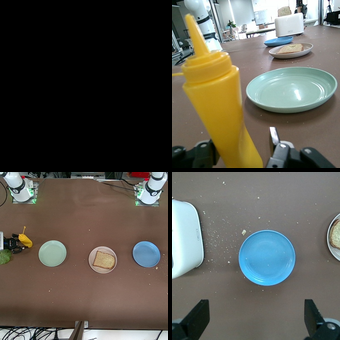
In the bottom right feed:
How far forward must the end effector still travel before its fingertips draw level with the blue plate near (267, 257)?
~0.419 meters

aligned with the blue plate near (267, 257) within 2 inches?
yep

